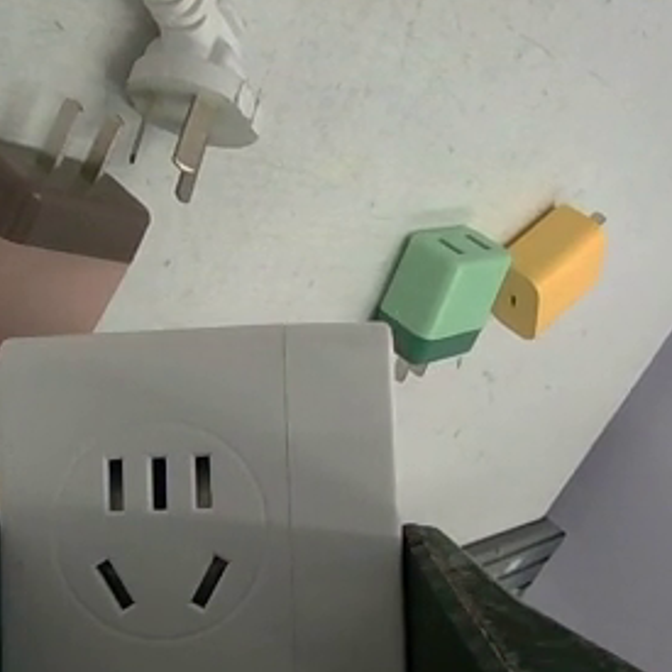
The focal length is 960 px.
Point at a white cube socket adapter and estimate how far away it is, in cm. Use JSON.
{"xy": [204, 526], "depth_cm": 13.6}
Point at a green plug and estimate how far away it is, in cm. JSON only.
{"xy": [448, 274], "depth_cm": 34.6}
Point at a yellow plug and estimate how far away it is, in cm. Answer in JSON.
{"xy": [558, 257], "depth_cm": 40.1}
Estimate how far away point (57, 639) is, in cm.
13.7
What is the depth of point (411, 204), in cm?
34.4
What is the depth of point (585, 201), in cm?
43.6
